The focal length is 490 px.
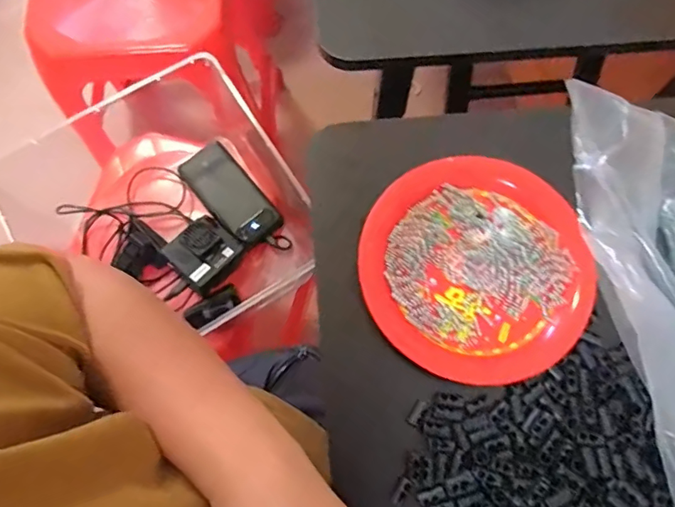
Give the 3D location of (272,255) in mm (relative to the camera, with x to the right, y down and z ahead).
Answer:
(-90, 3, 680)

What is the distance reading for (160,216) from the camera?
2.223 ft

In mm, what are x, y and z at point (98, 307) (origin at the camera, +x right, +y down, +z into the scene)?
(-135, 31, 277)

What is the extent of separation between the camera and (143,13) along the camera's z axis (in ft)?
2.73

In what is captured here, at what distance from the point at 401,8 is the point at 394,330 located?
1.409 feet

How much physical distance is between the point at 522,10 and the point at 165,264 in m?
0.53

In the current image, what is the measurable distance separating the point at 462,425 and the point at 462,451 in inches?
0.64

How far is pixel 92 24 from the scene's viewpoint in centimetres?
79.8

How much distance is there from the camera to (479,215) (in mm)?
383

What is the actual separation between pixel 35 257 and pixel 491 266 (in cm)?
29.9

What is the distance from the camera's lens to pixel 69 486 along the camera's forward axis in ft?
0.59

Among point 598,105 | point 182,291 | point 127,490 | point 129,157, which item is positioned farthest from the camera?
point 129,157

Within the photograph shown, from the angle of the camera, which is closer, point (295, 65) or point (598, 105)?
point (598, 105)

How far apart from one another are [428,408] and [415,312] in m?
0.07

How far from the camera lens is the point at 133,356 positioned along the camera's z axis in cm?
26.4

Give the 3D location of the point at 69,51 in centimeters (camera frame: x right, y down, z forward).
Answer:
(-42.4, -32.0, 78.0)

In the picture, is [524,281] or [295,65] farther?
[295,65]

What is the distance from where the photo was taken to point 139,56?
814mm

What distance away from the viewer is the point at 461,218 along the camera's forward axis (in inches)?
15.03

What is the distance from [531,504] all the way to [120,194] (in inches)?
24.84

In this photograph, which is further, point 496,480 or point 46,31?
point 46,31

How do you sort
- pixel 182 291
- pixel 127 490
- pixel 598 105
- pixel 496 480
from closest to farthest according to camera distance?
1. pixel 127 490
2. pixel 496 480
3. pixel 598 105
4. pixel 182 291

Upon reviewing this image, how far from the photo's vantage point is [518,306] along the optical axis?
36.2 centimetres
